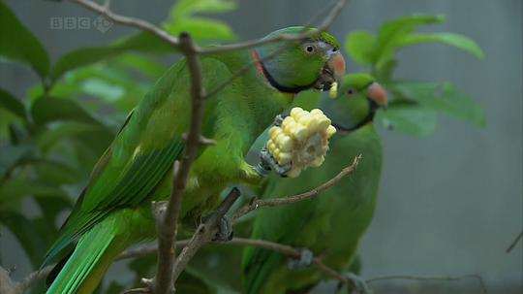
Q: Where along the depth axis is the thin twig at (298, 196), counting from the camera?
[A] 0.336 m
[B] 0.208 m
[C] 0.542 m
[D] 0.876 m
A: D
